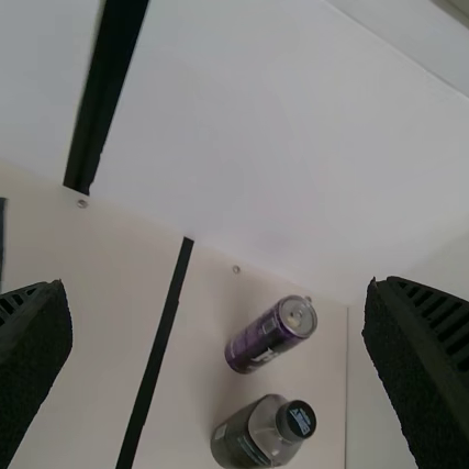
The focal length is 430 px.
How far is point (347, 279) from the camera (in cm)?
72.3
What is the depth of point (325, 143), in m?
0.514
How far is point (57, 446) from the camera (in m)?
0.470
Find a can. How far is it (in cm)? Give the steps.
Location: (288, 323)
Edge pixels: (259, 317), (281, 352)
Apparent size = √((281 - 259)² + (352 - 317)²) = 41 px
Actual size ≈ 5.2 cm
Depth = focal length · actual size / apparent size = 430 · 5.2 / 41 = 54.5 cm
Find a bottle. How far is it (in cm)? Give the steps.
Location: (264, 434)
Edge pixels: (248, 405), (281, 465)
Apparent size = √((281 - 248)² + (465 - 405)²) = 68 px
Actual size ≈ 7.1 cm
Depth = focal length · actual size / apparent size = 430 · 7.1 / 68 = 44.9 cm
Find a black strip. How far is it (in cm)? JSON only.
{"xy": [122, 17], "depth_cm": 42.2}
